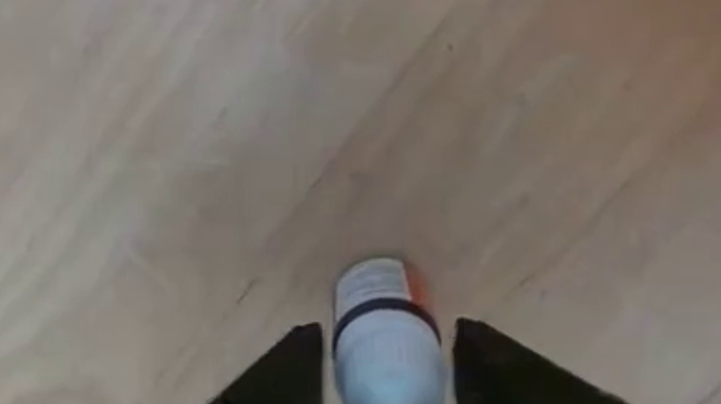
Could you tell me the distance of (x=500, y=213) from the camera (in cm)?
11.9

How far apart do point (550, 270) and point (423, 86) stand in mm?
45

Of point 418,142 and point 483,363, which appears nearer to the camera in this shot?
point 483,363

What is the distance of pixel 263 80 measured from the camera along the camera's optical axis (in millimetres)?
112

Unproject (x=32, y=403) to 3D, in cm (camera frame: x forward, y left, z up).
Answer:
(12.6, 7.2, -4.4)

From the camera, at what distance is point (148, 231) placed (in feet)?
0.387

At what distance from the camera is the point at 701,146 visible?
0.117 metres

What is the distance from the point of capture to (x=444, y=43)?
4.39 inches

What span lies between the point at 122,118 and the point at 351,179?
45mm

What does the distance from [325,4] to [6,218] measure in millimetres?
76

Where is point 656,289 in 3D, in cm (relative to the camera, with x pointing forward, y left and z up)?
(12.4, -6.0, -1.8)

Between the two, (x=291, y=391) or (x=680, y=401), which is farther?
(x=680, y=401)

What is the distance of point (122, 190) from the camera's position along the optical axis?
0.116 metres

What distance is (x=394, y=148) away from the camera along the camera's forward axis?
0.380ft

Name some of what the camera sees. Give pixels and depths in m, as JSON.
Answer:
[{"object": "small food coloring bottle", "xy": [386, 354], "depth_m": 0.092}]

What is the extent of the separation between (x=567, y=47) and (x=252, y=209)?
6.6 cm

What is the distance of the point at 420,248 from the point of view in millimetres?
121
